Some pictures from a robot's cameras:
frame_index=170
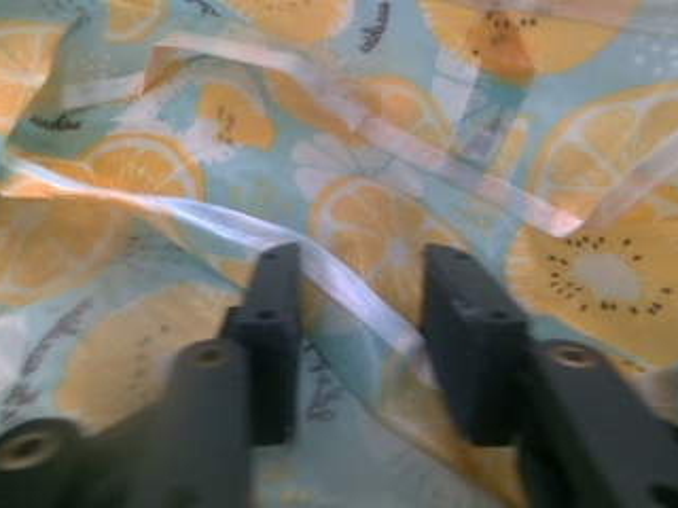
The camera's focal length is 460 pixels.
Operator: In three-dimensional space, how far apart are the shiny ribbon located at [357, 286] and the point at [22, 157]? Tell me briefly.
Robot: The distance is about 10 cm.
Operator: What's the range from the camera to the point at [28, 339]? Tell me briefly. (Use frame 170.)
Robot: About 10 cm from the camera.
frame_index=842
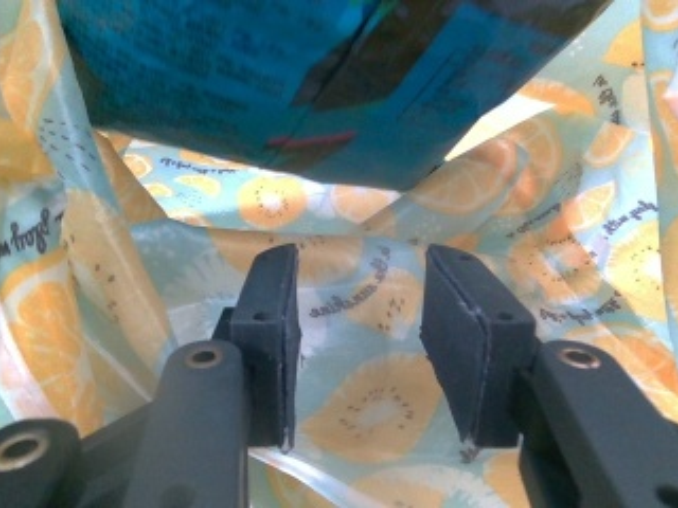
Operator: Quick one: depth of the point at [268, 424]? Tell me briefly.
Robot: I'd say 8 cm.
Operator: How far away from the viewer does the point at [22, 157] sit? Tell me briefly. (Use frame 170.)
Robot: Depth: 12 cm.
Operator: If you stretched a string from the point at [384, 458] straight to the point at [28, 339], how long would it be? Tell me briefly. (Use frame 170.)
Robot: It's about 8 cm.
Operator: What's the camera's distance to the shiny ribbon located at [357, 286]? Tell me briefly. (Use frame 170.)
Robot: I'd say 11 cm.
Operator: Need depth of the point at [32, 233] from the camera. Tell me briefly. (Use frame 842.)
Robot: I'd estimate 9 cm.
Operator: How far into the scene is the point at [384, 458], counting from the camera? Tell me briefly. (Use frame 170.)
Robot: Around 9 cm.
